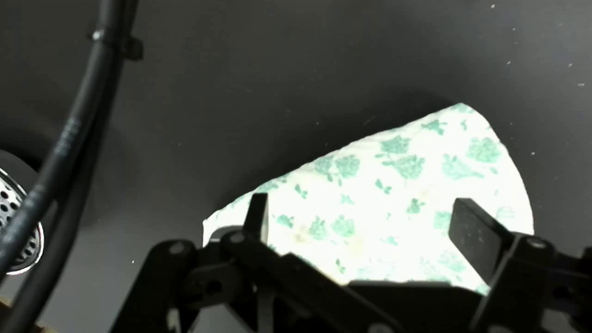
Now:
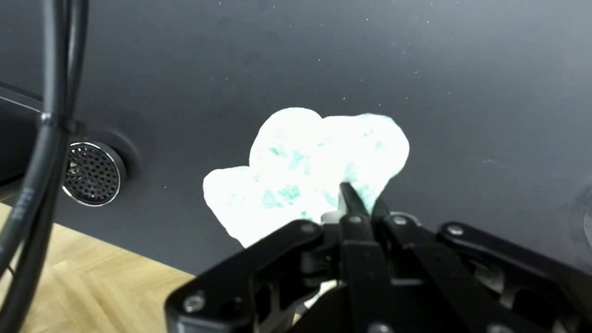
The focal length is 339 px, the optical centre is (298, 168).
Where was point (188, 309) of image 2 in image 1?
on the gripper
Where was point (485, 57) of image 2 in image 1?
out of view
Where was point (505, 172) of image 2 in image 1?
out of view
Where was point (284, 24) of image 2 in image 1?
[497, 53]
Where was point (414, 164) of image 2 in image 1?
out of view
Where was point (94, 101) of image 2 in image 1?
[32, 74]
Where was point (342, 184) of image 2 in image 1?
moved
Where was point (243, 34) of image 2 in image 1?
[394, 45]
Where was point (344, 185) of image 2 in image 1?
moved
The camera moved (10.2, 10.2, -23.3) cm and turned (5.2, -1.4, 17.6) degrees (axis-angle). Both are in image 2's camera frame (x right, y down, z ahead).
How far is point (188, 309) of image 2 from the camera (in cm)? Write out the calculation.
Match in image 1: it moves with the camera, so can't triangulate
Depth: about 8.3 cm
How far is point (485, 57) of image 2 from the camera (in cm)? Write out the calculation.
Match in image 1: out of view, so can't triangulate
Depth: about 40.6 cm
